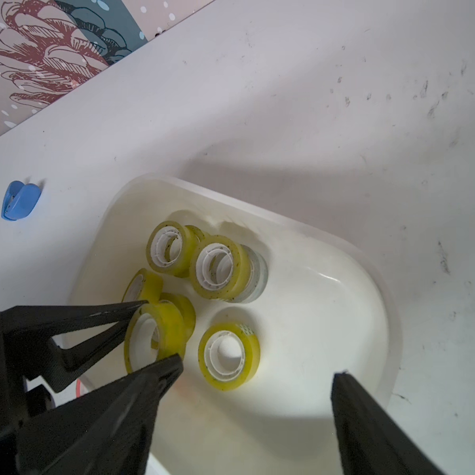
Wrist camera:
Relative to the hand, does the tape roll at x=229, y=345 fall on the left or right? Tell me briefly.
Going by the photo, left.
How far should the end effector advance along its axis to be level with the tape roll at x=229, y=345? Tell me briefly.
Around 10.6 cm to go.
